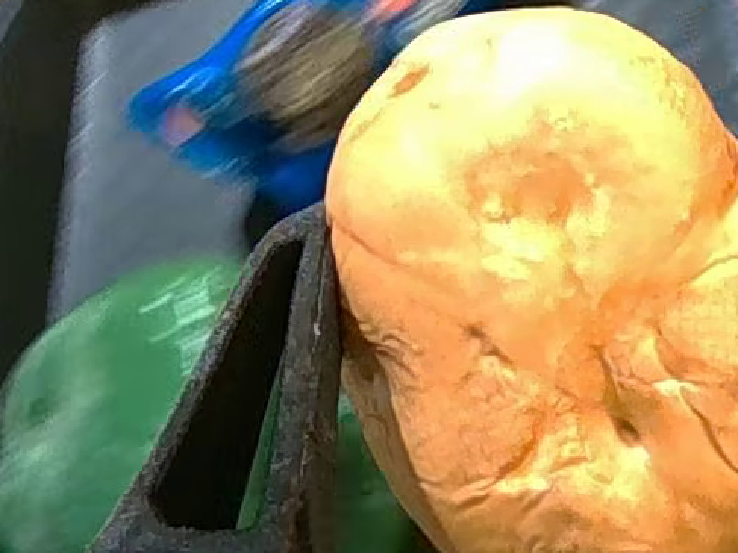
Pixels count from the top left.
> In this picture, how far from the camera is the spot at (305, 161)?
256mm
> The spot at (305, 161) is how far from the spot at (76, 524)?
105mm
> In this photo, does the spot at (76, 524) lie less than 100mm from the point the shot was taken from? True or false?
false
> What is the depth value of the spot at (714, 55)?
257mm
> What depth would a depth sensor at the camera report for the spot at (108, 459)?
196mm
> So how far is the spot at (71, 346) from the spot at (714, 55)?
178mm
